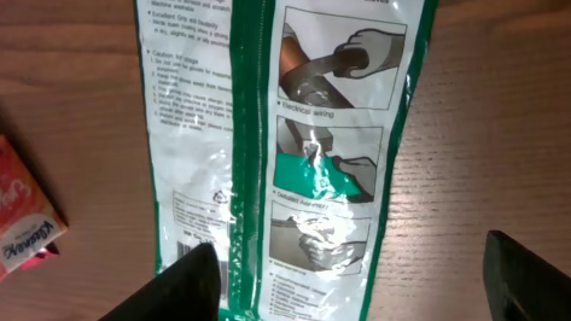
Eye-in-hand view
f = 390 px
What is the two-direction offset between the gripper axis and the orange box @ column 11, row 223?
Go 196mm left and 76mm down.
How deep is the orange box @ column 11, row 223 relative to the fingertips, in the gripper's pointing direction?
112mm or so.
